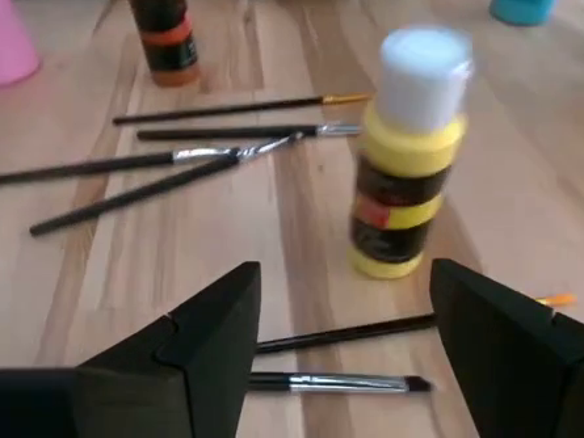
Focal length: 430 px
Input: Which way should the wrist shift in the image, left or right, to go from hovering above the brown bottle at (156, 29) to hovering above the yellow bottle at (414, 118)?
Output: right
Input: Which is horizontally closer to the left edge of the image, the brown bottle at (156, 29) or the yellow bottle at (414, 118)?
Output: the brown bottle
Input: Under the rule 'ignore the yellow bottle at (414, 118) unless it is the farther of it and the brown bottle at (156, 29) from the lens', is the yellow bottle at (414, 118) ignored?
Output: yes
